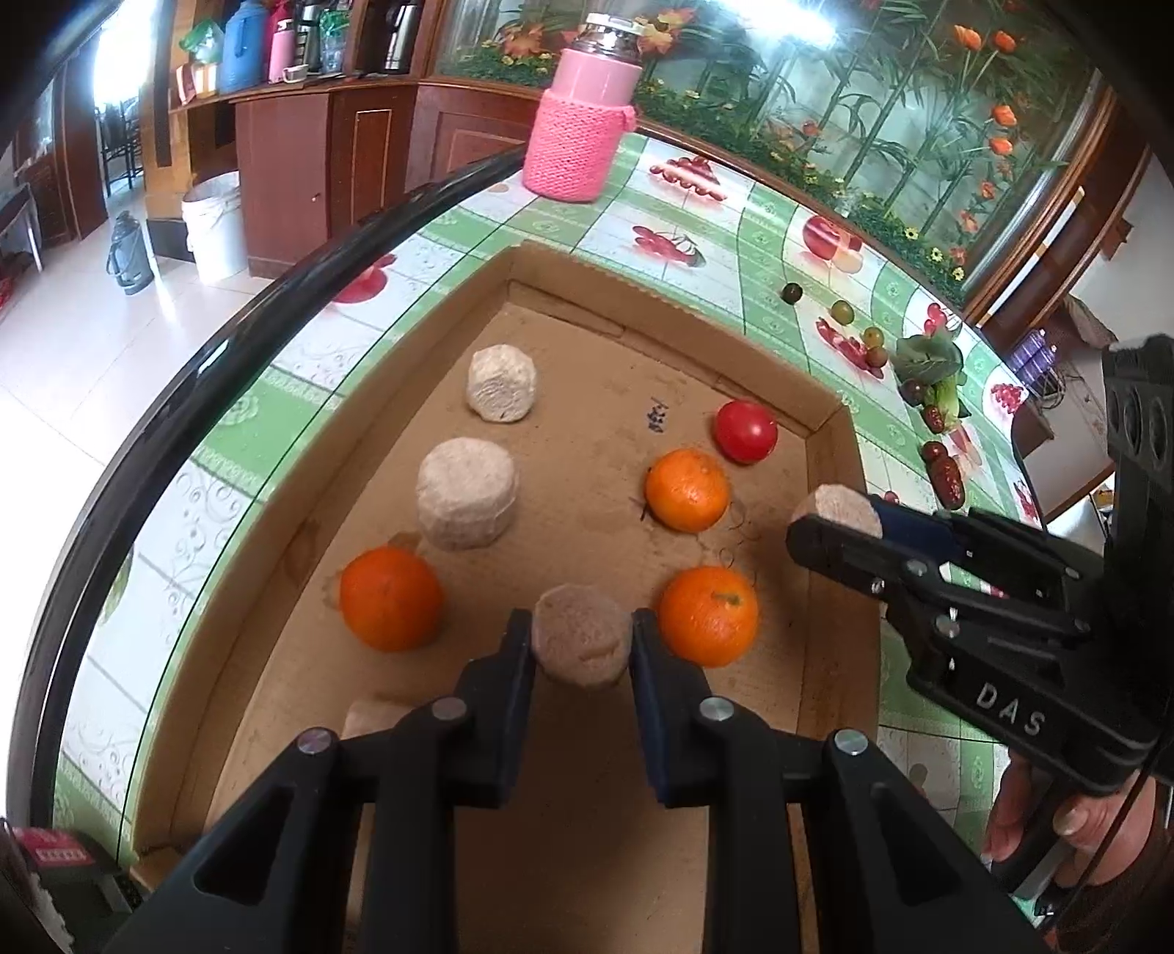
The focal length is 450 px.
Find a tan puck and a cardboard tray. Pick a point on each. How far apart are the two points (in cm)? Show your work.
Tan puck: pixel (579, 644), depth ≈ 9.9 cm
Cardboard tray: pixel (838, 649), depth ≈ 15.6 cm
Gap across the image ≈ 10.9 cm
Depth gap = 15.6 - 9.9 = 5.7 cm
Total distance = sqrt(gap across the image^2 + depth gap^2) = sqrt(10.9^2 + 5.7^2) = 12.3 cm
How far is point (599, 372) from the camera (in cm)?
21.6
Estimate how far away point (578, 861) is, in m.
0.108
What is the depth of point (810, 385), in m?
0.215
